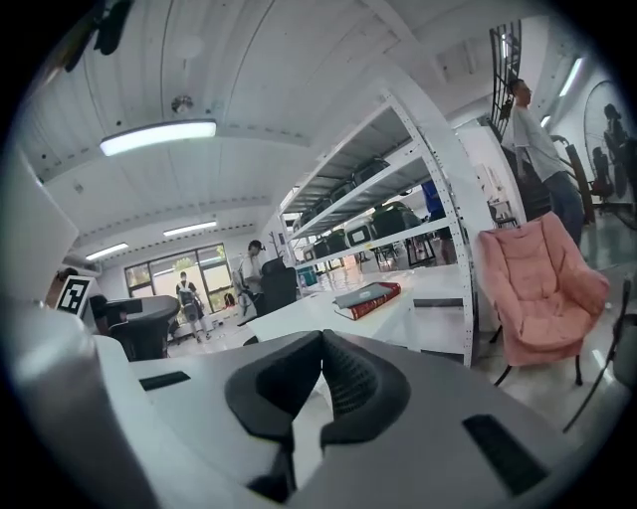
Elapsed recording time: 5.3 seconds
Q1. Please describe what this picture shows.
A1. The picture shows a wide-angle view from a gripper of an indoor workspace with a white table, metal shelving, a pink armchair and several people in the background.

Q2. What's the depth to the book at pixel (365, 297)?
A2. I'd estimate 0.59 m.

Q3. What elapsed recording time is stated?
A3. The stated elapsed recording time is 5.3 seconds.

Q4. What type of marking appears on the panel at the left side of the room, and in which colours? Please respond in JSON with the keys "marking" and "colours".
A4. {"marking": "square block pattern resembling a fiducial marker", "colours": ["black", "white"]}

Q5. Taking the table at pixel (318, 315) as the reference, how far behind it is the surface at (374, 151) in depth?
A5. Just about 0.57 m.

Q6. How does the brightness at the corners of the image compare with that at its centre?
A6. The corners are dark, whereas the centre is brightly lit.

